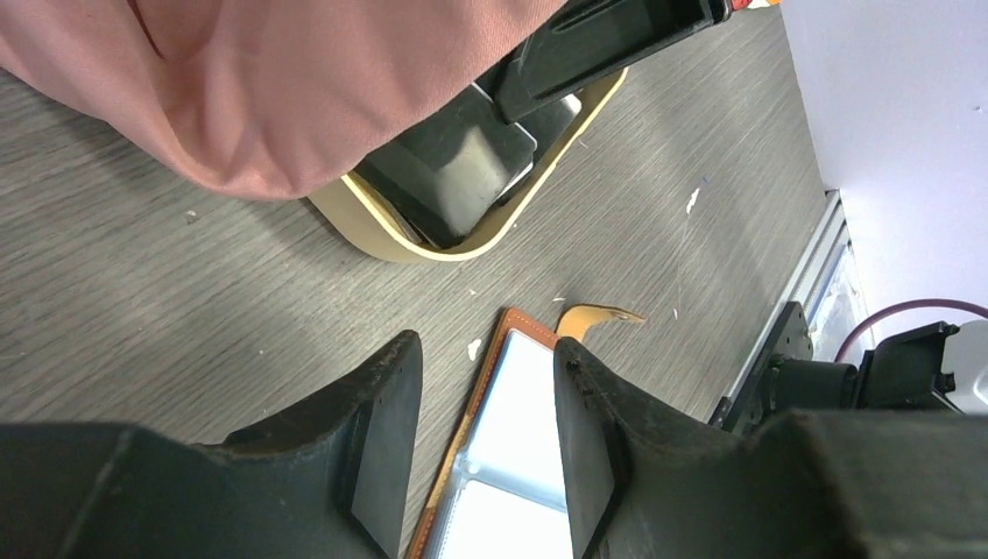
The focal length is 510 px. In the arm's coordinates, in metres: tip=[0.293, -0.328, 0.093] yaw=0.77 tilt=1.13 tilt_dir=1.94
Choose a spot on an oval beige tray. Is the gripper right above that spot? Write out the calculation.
Oval beige tray: pixel (347, 200)
Going straight down, the gripper lands at: (368, 341)
Error right in the picture ~ -0.028 m
Error up in the picture ~ 0.046 m
Picture right, in the arm's axes = (cos(yaw), sin(yaw)) = (cos(0.77), sin(0.77)) = (0.718, 0.696)
Picture up, in the arm's axes = (-sin(yaw), cos(yaw)) = (-0.696, 0.718)
Move = error right * picture right + error up * picture up = -0.028 * (0.718, 0.696) + 0.046 * (-0.696, 0.718) = (-0.052, 0.014) m
Goal = tip + move = (0.293, -0.328) + (-0.052, 0.014) = (0.241, -0.314) m
Length of the move = sqrt((-0.052)**2 + 0.014**2) = 0.054 m
Lined up (within 0.02 m)? 0.054 >= 0.02, so no
